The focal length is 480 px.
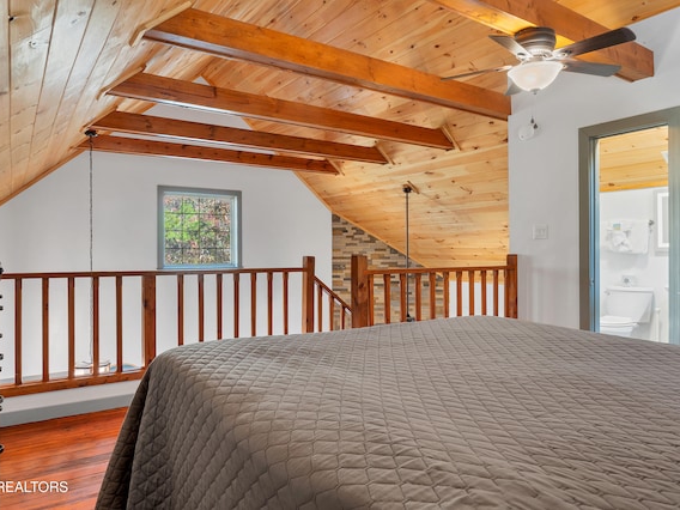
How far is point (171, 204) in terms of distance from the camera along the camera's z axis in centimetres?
590

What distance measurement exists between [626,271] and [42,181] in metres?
6.11

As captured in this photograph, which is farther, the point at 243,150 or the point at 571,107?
the point at 243,150

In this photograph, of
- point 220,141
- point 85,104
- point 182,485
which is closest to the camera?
point 182,485

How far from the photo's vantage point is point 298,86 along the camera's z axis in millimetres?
5184

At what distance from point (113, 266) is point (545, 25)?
4.89 m

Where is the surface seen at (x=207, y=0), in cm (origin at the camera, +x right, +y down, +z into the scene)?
(-90, -173, 331)

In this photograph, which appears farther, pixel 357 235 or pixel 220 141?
pixel 357 235

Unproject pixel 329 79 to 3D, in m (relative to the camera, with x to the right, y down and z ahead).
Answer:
(-0.06, -1.10, 3.05)

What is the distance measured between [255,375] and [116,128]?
3.84 m

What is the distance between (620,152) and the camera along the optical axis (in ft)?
13.7

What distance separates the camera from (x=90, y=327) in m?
5.25

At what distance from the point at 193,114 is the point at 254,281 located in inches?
111

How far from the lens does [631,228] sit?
4.76 metres

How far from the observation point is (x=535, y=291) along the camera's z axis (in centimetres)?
374

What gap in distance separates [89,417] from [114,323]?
2277 millimetres

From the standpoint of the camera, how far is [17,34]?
1333 mm

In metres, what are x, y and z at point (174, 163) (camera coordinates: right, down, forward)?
(-1.99, -1.10, 5.84)

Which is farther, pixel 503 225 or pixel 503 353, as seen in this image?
pixel 503 225

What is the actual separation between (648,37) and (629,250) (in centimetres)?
246

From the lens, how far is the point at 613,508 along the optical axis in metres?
0.59

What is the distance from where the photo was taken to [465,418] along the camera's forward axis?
0.90 m

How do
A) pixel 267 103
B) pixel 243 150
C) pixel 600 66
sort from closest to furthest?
1. pixel 600 66
2. pixel 267 103
3. pixel 243 150
